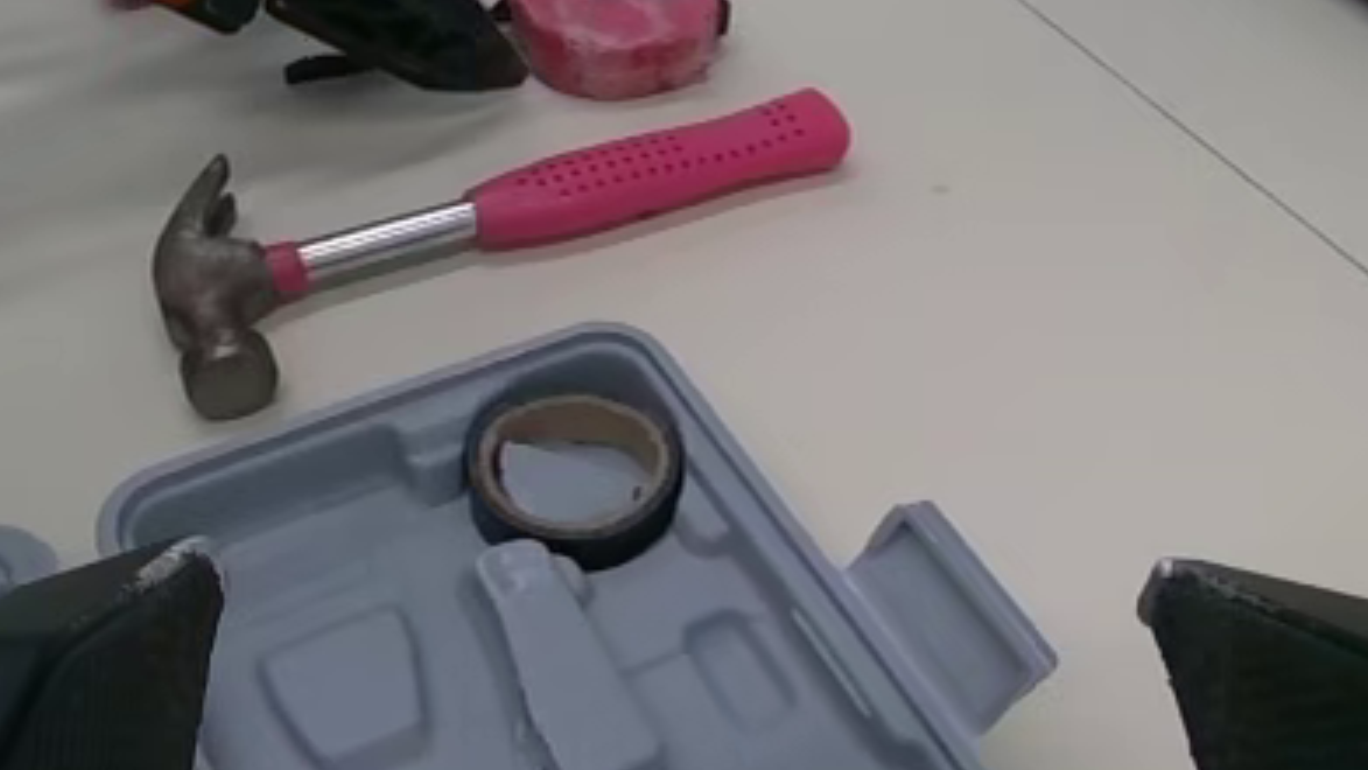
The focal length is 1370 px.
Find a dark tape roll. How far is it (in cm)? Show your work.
Pixel: (561, 418)
Edge pixels: (468, 447), (677, 506)
Span in pixels = √((677 − 468)² + (506 − 447)²) = 217 px
Actual span ≈ 4.4 cm
Distance from the camera = focal length × actual span / span in pixels = 1370 × 4.4 / 217 = 27.8 cm
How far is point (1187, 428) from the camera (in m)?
0.297
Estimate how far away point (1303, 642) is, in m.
0.082
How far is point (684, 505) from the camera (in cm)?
26.8
